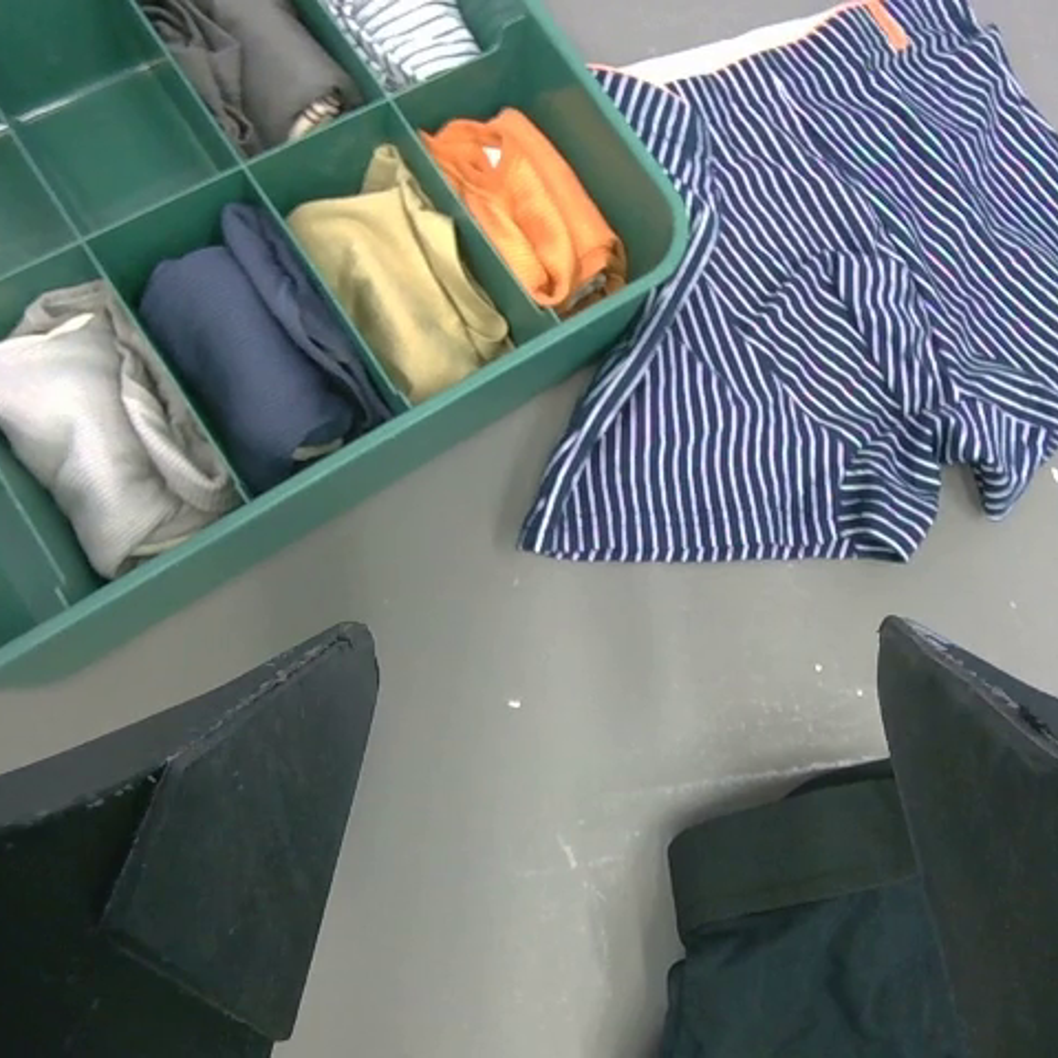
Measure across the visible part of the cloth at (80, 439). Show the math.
Real span ≈ 5.2 cm
Endpoints: (32, 472), (168, 381)
Span in pixels = √((168 - 32)² + (472 - 381)²) = 164 px
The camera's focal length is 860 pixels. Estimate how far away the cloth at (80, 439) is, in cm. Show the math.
Distance = focal length · real span / span in pixels = 860 · 5.2 / 164 = 27.3 cm
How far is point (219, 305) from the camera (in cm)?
30.2
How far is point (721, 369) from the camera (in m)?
0.386
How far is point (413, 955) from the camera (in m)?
0.320
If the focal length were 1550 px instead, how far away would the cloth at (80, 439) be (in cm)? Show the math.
Distance = focal length · real span / span in pixels = 1550 · 5.2 / 164 = 49.1 cm
